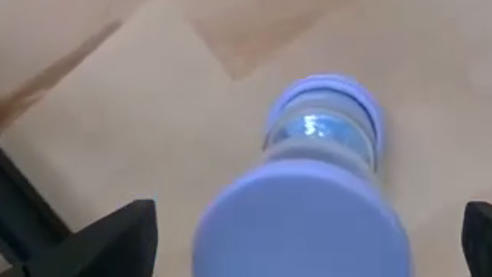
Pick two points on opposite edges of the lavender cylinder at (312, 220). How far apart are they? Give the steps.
Physical size: about 4.0 cm
Edges: (192, 245), (391, 205)
Size in the image = sqrt((391 - 192)^2 + (245 - 205)^2) = 203 px
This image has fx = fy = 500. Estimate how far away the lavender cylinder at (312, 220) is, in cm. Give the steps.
Depth = focal length * physical size / size in the image = 500 * 4.0 / 203 = 9.9 cm
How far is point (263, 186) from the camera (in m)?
0.095
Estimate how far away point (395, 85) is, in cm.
18.2
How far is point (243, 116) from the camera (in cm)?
19.6
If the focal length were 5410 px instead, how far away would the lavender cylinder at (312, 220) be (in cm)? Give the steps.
Depth = focal length * physical size / size in the image = 5410 * 4.0 / 203 = 106.6 cm
